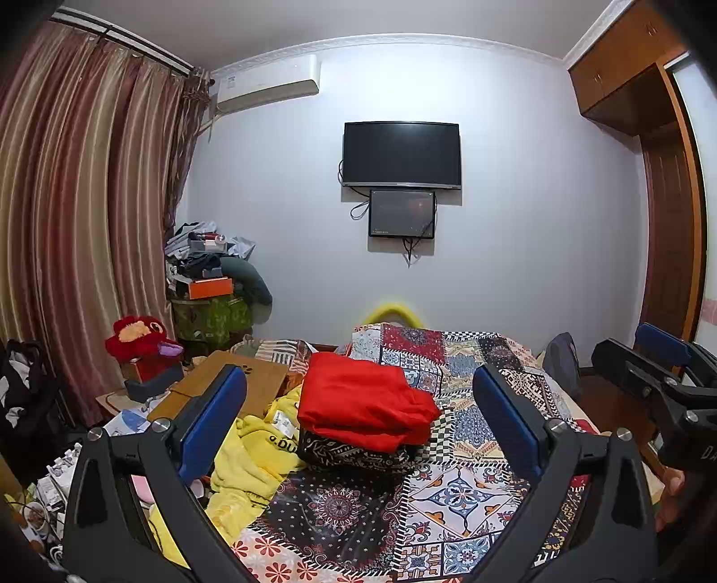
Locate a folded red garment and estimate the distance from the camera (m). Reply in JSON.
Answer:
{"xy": [365, 402], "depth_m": 0.429}

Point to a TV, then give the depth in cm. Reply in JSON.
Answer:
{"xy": [401, 155], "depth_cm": 148.6}

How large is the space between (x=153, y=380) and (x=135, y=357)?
4.80 inches

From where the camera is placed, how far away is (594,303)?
1472 millimetres

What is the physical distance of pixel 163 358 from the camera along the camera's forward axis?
909 mm

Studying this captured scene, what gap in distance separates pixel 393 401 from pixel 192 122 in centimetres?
231.1

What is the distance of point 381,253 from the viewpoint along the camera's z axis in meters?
1.689

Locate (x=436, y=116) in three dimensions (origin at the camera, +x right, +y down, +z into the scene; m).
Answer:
(0.488, -1.093, 1.454)

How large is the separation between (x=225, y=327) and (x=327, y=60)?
1971 millimetres

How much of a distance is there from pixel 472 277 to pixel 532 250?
1.492 feet

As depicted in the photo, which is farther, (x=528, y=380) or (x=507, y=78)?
(x=507, y=78)

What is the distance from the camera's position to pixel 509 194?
57.95 inches

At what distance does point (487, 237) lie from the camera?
155.2 centimetres

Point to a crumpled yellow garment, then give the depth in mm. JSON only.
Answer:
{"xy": [249, 467], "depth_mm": 416}

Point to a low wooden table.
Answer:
(114,402)

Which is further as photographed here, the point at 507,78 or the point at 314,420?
the point at 507,78

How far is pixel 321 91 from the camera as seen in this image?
1.533m

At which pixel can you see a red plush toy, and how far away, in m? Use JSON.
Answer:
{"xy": [141, 337], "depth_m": 0.824}

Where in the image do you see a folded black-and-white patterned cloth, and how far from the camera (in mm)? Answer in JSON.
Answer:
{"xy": [354, 451], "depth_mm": 395}

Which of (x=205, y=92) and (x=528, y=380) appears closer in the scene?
(x=528, y=380)

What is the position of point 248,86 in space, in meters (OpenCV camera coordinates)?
(-0.801, -1.465, 1.471)

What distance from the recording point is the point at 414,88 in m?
1.430

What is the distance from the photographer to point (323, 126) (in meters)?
1.587
